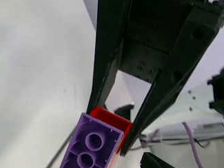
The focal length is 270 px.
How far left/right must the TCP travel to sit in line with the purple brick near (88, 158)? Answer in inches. 0.6 in to the right
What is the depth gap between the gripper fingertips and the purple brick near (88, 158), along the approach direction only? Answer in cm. 2.4 cm
